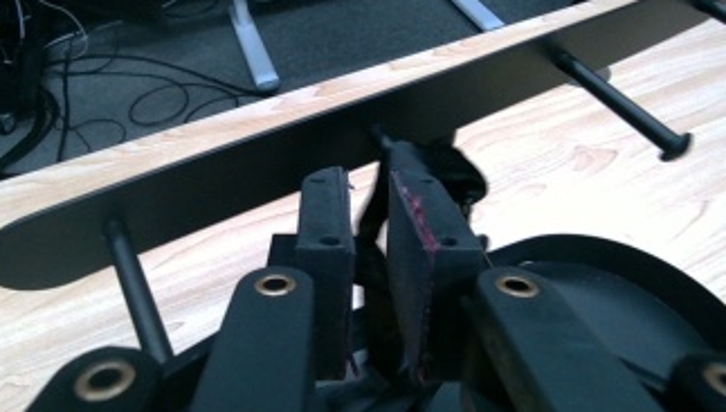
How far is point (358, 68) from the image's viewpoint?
4.685 ft

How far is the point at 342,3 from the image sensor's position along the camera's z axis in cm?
164.8

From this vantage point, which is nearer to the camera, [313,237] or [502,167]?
[313,237]

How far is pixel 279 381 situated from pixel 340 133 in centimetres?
5.8

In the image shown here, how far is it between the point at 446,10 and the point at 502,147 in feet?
4.554

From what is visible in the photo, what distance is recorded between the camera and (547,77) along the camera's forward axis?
151 mm

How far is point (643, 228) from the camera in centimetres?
33.4

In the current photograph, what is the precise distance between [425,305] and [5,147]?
1.509 metres

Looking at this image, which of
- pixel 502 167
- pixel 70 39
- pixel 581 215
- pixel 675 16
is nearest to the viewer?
pixel 675 16

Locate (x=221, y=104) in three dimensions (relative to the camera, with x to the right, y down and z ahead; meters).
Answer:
(-0.402, -0.286, 1.339)

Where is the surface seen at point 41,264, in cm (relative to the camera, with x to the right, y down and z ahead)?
(-6.8, 1.2, 9.8)

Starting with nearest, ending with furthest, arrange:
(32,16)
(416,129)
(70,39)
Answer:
(416,129) < (32,16) < (70,39)

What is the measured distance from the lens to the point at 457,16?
159.2 centimetres

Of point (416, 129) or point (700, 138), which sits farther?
point (700, 138)

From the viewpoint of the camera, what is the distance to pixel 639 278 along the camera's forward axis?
29.8 cm

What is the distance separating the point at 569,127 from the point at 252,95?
110.5cm

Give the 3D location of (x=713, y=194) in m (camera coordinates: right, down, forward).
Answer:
(0.236, -0.008, 0.351)

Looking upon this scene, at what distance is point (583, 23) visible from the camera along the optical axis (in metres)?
0.142

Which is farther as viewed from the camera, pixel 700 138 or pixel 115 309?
pixel 700 138

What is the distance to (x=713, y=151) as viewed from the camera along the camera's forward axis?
375 mm

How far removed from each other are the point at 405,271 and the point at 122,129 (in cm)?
138.3

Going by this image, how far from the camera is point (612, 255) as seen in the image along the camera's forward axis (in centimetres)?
29.5

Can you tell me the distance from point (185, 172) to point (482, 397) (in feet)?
0.232
